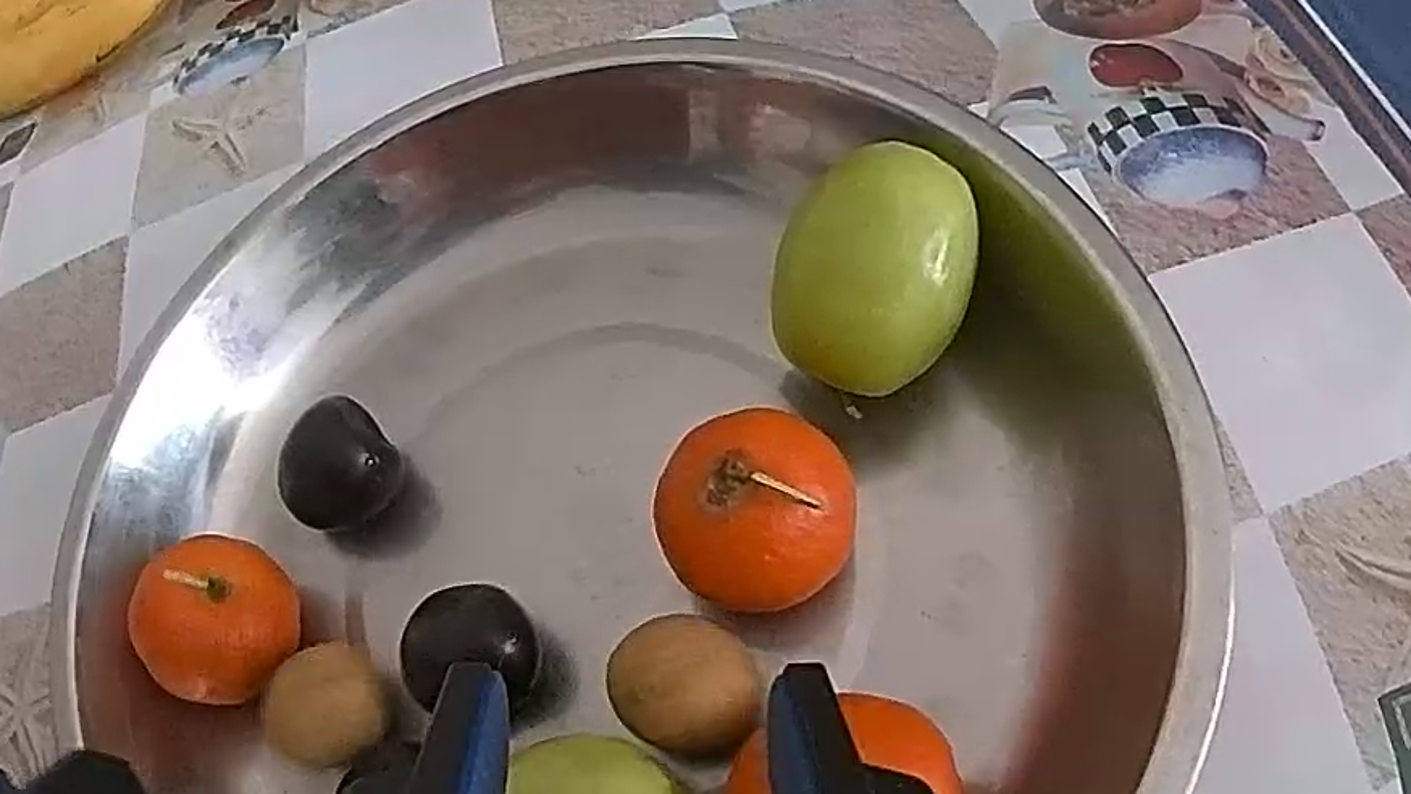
Looking at this image, is the steel bowl at (530, 267) placed to the right or the left of the green fruit at (879, 244)? left
if the fingers only open to 60 millimeters, is the green fruit at (879, 244) too wide for them? Answer yes or no. no
